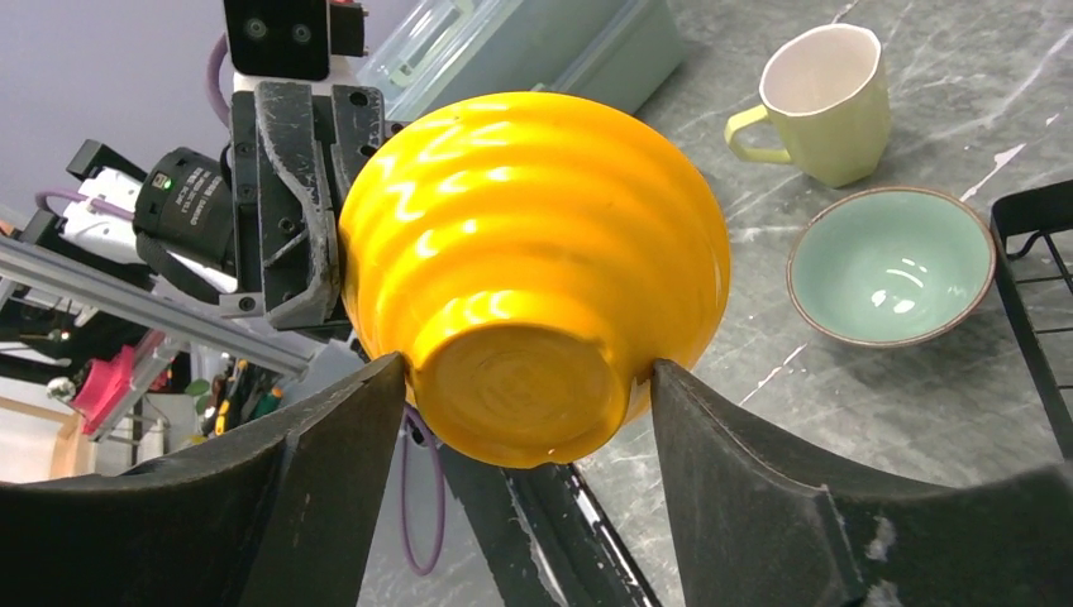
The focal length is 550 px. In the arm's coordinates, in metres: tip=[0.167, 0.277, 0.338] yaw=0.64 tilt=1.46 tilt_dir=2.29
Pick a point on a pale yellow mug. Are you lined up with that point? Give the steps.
Pale yellow mug: pixel (850, 106)
Going straight down, the gripper lands at: (525, 369)
Error right in the image ≈ 0.113 m
Error up in the image ≈ 0.257 m
Image right, in the arm's axes = (cos(yaw), sin(yaw)) = (cos(0.64), sin(0.64)) = (0.802, 0.597)
Image up, in the arm's axes = (-sin(yaw), cos(yaw)) = (-0.597, 0.802)
Move = error right × image right + error up × image up = 0.113 × (0.802, 0.597) + 0.257 × (-0.597, 0.802) = (-0.063, 0.274) m
New position = tip + move = (0.167, 0.277) + (-0.063, 0.274) = (0.104, 0.551) m
Length of the move = √((-0.063)² + 0.274²) = 0.281 m
Lined up (within 0.02 m)? 0.281 ≥ 0.02, so no
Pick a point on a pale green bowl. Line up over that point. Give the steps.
Pale green bowl: pixel (892, 258)
Going straight down, the gripper lands at: (525, 369)
Error right in the image ≈ 0.104 m
Error up in the image ≈ 0.173 m
Image right, in the arm's axes = (cos(yaw), sin(yaw)) = (cos(0.64), sin(0.64)) = (0.802, 0.597)
Image up, in the arm's axes = (-sin(yaw), cos(yaw)) = (-0.597, 0.802)
Move = error right × image right + error up × image up = 0.104 × (0.802, 0.597) + 0.173 × (-0.597, 0.802) = (-0.020, 0.201) m
New position = tip + move = (0.167, 0.277) + (-0.020, 0.201) = (0.147, 0.478) m
Length of the move = √((-0.020)² + 0.201²) = 0.202 m
Already lined up (within 0.02 m)? 0.202 ≥ 0.02, so no
